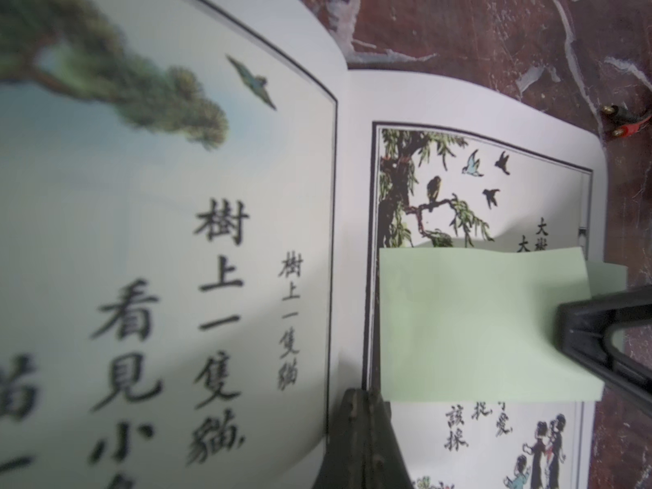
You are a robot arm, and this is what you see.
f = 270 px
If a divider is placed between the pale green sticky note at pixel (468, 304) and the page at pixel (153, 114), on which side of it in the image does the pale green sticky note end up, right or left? right
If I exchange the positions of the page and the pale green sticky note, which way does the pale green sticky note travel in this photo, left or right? left
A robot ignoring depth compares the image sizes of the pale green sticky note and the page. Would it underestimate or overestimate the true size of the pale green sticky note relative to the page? underestimate
